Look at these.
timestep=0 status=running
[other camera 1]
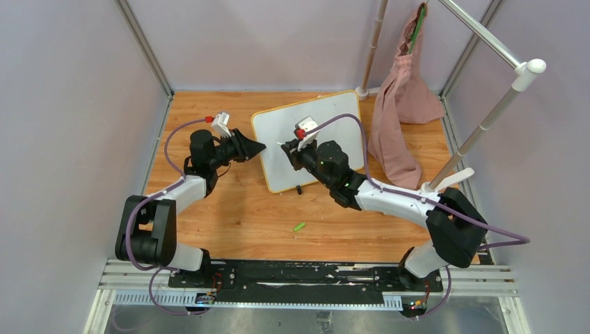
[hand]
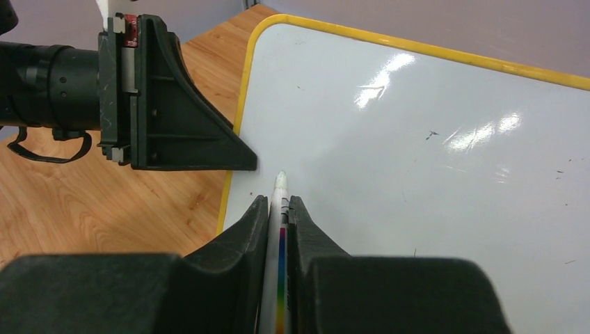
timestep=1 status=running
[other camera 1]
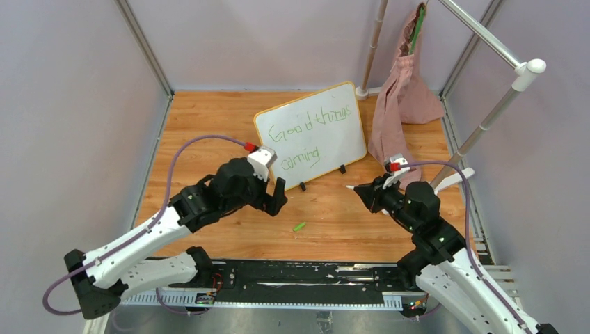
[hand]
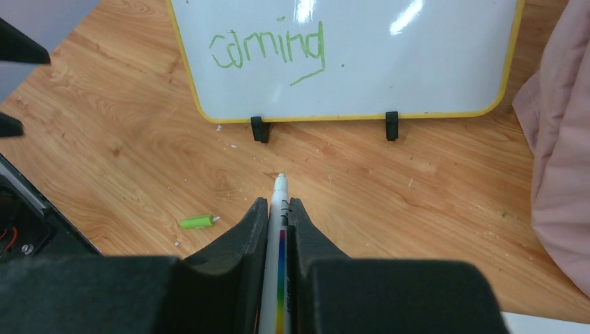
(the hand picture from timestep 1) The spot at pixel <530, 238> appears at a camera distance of 27.7 cm.
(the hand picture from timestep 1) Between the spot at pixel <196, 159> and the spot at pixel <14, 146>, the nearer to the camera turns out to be the spot at pixel <196, 159>.
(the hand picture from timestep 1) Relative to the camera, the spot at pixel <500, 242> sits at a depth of 28.2 cm.
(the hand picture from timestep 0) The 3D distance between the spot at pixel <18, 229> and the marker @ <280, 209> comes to 43.1 cm.
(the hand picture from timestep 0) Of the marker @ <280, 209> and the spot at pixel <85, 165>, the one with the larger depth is the spot at pixel <85, 165>.
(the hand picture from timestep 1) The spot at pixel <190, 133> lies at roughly 43.4 cm from the camera.
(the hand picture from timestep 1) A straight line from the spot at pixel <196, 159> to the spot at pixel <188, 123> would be 6.7 cm long.
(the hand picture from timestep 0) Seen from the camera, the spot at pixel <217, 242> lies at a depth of 8.8 cm.
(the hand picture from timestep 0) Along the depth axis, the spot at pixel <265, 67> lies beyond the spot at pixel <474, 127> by 3.4 cm.
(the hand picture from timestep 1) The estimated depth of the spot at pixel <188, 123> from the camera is 44.3 cm.
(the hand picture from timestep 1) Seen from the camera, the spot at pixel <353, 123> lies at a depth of 37.3 cm.
